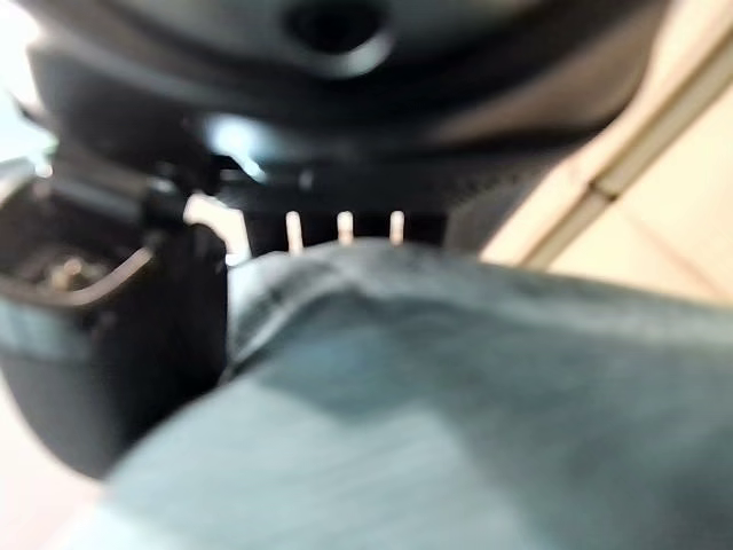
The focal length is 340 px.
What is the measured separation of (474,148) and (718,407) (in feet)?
0.218

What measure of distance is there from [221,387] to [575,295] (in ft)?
0.294

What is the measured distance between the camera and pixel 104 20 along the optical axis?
4.1 centimetres

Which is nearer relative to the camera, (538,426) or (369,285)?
(538,426)

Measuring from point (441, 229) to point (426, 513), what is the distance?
0.236 feet

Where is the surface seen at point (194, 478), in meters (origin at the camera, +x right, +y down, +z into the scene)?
(-0.030, 0.034, 0.061)

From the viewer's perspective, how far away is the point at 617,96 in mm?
57

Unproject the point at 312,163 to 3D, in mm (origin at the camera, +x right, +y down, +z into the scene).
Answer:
(-10, -22, 62)

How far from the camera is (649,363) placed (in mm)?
73

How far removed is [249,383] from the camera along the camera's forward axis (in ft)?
0.242

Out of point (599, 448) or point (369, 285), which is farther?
point (369, 285)

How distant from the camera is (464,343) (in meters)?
0.080

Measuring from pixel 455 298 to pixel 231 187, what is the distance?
6.0 centimetres

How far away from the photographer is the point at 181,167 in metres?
0.061

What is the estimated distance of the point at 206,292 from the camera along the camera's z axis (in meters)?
0.066

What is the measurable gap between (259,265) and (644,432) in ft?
0.325

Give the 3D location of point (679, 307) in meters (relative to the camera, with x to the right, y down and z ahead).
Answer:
(0.080, 0.005, 0.088)

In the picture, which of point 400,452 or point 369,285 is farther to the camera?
point 369,285

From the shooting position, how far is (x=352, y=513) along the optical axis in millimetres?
56

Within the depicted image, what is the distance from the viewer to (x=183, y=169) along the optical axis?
0.201 ft

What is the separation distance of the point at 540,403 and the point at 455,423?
18 mm
